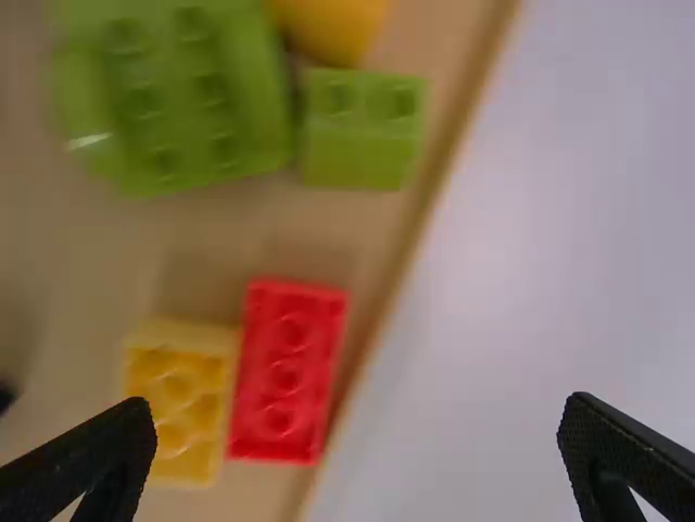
### If the small green block at (364, 132) were pushed directly away from the yellow block at (179, 408), would it move to the left or right in the image?
right

### If you rotated the image a full 360 degrees, which side of the yellow block at (179, 408) would the red block at (289, 369) be on, right or left?
right

### Suppose the gripper picks items starting from the bottom of the frame and working up. Which of the small green block at (364, 132) or the red block at (289, 369) does it pick second?
the small green block

### With y growing downward, would a filter keeping objects whose y is greater than the y of the small green block at (364, 132) keep the red block at (289, 369)?
yes

